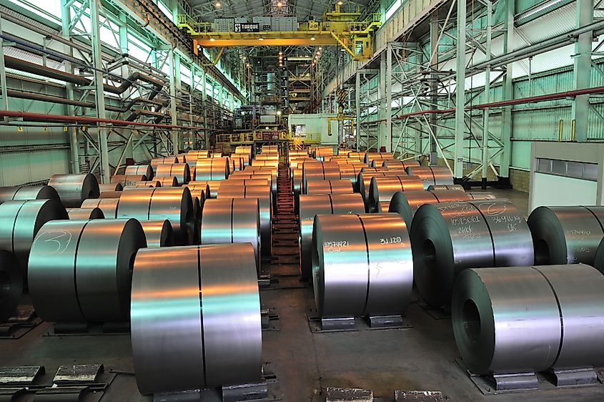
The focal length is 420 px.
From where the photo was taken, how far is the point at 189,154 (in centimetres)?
2136

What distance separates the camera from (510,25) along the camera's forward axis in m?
16.2

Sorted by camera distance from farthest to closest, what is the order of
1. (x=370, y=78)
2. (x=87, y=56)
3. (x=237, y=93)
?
(x=237, y=93) → (x=370, y=78) → (x=87, y=56)

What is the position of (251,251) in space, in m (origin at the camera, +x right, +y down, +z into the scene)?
(-0.49, 0.48, 4.08)

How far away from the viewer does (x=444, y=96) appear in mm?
21109

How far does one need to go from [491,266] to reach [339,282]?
76.0 inches

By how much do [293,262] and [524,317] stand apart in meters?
4.68

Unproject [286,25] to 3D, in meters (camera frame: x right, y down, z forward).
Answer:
(-1.06, -11.83, 28.62)

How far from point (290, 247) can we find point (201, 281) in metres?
5.31

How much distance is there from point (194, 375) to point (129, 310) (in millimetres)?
2129

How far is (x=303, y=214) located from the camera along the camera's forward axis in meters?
6.91

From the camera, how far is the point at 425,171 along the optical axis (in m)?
11.4

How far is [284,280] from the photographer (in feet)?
23.1

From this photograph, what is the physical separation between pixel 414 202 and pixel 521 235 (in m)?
2.19

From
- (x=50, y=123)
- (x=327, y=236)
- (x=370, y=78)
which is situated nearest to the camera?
(x=327, y=236)

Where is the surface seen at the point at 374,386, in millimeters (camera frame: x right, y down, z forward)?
(680, 1747, 4000)

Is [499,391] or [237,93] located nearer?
[499,391]

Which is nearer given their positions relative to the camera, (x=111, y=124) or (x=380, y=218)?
(x=380, y=218)

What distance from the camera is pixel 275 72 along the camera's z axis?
61.8 meters

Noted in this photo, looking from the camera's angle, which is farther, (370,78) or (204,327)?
(370,78)

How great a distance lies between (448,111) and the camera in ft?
53.1

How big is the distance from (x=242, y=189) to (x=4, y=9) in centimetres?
937

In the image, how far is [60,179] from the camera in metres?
10.6
